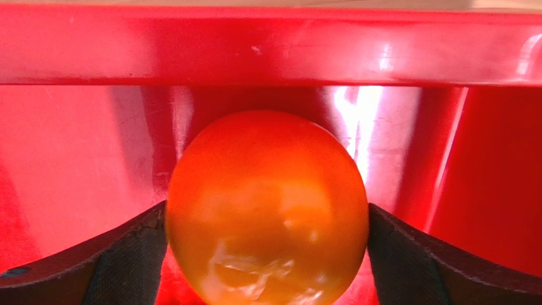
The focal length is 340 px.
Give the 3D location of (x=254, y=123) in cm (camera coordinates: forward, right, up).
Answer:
(12.7, -0.6, 1.1)

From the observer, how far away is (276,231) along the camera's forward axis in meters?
0.111

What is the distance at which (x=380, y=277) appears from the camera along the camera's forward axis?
127 millimetres

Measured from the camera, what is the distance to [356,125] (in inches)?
6.02

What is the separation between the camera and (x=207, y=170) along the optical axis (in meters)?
0.119

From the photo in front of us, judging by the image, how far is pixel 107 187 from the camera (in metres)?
0.156

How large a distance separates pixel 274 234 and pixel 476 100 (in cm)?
10.6

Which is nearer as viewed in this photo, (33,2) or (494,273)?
(494,273)

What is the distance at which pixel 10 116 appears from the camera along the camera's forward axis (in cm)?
13.9

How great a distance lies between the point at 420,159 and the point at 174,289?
0.481ft

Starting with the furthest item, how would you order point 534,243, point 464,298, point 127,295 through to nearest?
point 534,243, point 127,295, point 464,298

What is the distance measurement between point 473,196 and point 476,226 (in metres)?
0.013

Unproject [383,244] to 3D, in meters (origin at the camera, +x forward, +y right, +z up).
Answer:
(0.124, 0.042, -0.034)

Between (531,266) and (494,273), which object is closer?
(494,273)

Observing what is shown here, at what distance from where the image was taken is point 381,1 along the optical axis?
132 mm

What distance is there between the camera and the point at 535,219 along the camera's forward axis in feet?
0.406

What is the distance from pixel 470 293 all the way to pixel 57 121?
0.156 m
